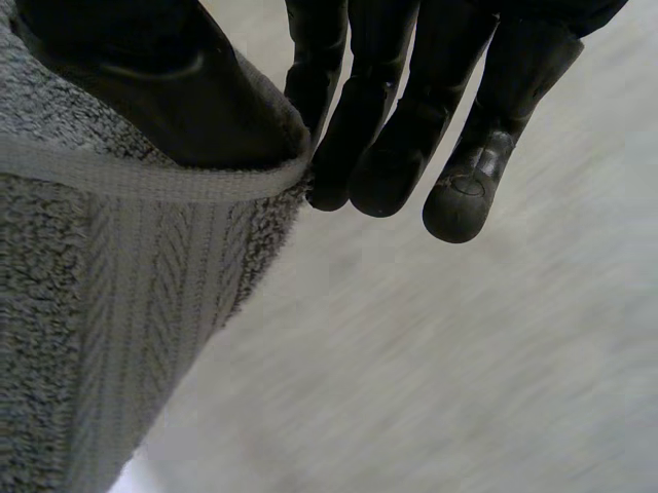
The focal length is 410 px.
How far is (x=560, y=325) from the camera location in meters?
0.509

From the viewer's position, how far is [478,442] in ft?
1.646

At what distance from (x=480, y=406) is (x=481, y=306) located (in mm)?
125

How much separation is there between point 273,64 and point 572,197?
1.507 feet

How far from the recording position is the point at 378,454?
1.684 ft

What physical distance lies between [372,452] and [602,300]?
1.148ft

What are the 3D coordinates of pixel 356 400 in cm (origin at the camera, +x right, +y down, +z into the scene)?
(4.0, 20.4, 52.6)

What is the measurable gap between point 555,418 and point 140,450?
54.3 centimetres

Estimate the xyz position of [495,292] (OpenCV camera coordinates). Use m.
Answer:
(0.220, 0.064, 0.524)

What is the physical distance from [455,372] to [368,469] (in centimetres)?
16.7

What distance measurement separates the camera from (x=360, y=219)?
1.830 feet

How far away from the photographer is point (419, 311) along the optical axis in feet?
1.746

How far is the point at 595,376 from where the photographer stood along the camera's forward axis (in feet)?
1.626

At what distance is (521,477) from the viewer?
490 mm

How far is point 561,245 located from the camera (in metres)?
0.523

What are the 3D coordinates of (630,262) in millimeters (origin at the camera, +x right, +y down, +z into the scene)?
(388, 25, 510)

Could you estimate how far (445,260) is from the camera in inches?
21.15

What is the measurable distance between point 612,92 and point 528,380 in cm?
40.1
